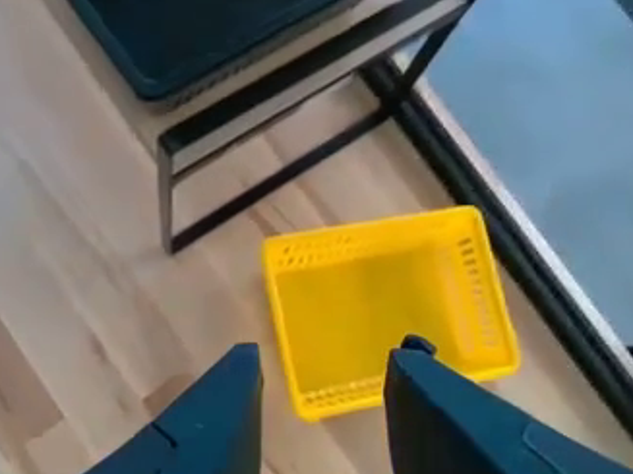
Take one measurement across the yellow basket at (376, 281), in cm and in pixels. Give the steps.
Actual size ≈ 15.2 cm
Edges: (277, 333), (498, 281)
Apparent size = sqrt((498 - 277)^2 + (333 - 281)^2) = 227 px
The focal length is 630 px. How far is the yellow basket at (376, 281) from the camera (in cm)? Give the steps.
Depth = focal length * actual size / apparent size = 630 * 15.2 / 227 = 42.2 cm
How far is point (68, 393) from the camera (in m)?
0.400
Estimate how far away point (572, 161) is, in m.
1.537
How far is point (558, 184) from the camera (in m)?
1.515
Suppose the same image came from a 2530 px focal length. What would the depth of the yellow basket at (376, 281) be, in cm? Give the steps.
Depth = focal length * actual size / apparent size = 2530 * 15.2 / 227 = 169.4 cm
